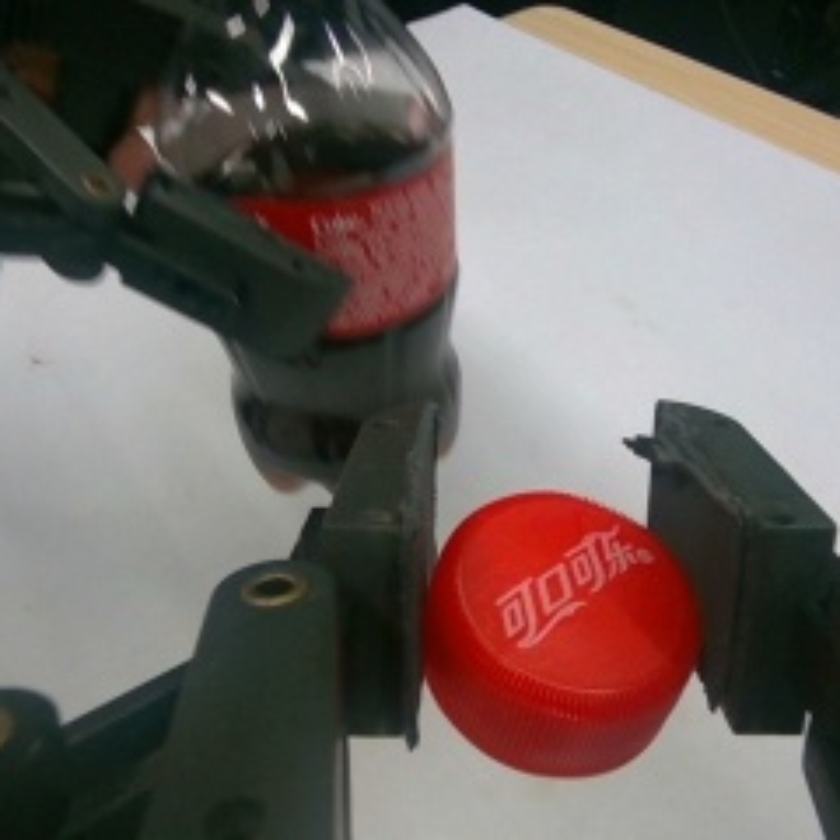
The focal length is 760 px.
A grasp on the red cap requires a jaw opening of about 2.8 cm.
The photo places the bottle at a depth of 14.1 cm.
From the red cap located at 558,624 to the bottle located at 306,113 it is 10.7 cm.
